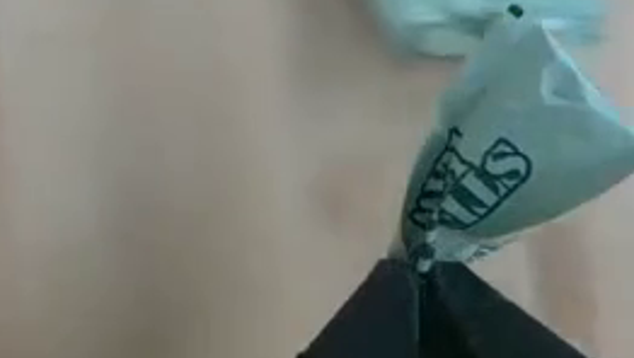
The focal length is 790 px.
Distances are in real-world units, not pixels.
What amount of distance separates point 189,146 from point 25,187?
0.087 ft

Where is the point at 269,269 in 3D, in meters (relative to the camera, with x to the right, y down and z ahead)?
(-0.008, 0.015, 0.133)

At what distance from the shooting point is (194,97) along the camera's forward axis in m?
0.134

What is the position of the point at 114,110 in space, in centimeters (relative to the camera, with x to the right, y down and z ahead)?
(-3.3, -1.1, 13.1)

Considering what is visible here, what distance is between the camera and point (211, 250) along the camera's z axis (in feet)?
0.431

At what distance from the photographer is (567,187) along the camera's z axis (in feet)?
0.336

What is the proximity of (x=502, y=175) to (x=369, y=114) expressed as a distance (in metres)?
0.042

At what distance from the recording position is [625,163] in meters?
0.102

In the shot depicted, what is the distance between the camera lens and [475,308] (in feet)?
0.292

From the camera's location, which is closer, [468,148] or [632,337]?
[468,148]

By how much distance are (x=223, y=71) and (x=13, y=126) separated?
0.035 m

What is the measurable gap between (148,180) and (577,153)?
68mm

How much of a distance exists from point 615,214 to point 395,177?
44mm

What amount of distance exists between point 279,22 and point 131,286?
0.168 feet

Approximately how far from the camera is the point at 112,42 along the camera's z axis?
5.23 inches

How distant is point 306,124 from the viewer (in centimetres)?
13.7

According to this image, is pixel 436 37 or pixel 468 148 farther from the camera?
pixel 436 37

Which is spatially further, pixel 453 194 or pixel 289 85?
pixel 289 85

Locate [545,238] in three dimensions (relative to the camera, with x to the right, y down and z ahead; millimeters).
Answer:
(42, 11, 143)

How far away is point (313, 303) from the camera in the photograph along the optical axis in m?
0.134

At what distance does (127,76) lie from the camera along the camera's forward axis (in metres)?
0.133
